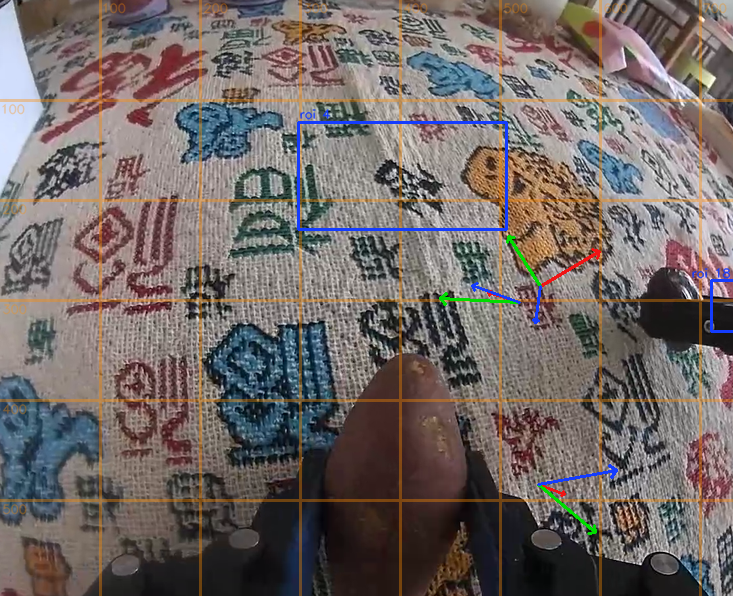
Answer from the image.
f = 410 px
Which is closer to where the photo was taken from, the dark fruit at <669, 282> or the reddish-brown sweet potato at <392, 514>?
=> The reddish-brown sweet potato
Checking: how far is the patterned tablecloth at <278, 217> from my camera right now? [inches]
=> Approximately 6.8 inches
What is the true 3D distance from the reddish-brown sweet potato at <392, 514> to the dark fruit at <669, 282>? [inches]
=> Approximately 6.6 inches
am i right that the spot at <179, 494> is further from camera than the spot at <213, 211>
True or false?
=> False
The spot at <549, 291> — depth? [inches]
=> Approximately 6.8 inches
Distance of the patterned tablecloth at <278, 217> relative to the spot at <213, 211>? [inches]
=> Approximately 1.2 inches
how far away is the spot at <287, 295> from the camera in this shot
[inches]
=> Approximately 6.0 inches
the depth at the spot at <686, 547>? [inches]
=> Approximately 4.6 inches
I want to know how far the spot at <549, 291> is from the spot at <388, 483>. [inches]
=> Approximately 5.0 inches
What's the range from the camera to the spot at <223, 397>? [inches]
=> Approximately 5.1 inches
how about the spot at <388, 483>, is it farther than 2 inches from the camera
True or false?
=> True
